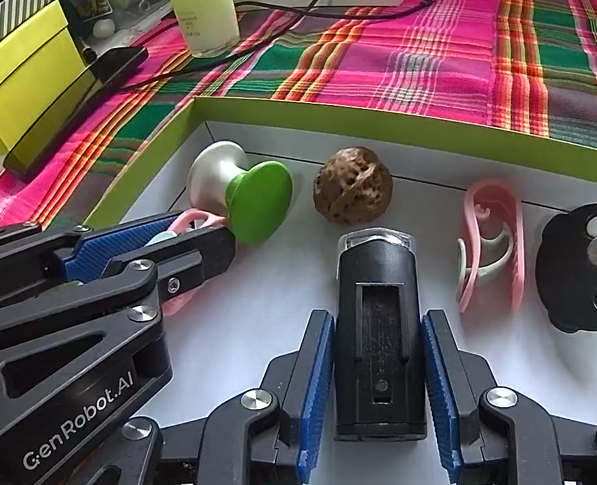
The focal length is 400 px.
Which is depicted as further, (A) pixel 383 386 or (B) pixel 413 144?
(B) pixel 413 144

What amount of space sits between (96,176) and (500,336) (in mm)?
245

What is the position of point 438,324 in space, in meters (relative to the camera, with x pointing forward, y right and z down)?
(0.104, 0.038, 0.023)

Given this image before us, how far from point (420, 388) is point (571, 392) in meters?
0.053

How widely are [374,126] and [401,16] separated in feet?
0.625

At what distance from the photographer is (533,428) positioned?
0.061 m

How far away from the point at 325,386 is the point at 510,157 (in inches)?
4.06

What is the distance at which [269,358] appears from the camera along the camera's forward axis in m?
0.136

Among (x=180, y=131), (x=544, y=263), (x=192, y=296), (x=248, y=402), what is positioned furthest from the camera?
(x=180, y=131)

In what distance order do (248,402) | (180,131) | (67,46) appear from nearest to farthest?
(248,402), (180,131), (67,46)

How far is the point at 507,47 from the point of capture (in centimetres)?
22.2

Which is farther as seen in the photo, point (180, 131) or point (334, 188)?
point (180, 131)

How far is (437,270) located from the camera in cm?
13.8

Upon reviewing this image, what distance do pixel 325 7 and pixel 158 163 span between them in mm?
234

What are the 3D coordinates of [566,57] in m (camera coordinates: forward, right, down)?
(0.204, 0.176, -0.127)

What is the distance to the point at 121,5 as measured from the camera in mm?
436

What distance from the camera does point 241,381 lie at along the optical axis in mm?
134

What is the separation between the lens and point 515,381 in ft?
0.354

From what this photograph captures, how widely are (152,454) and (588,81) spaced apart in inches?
10.73

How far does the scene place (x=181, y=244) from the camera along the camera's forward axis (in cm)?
13.3

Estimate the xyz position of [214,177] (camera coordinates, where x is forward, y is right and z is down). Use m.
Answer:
(0.156, -0.034, -0.025)

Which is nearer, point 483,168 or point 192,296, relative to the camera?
point 483,168

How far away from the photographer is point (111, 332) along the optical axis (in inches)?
3.11
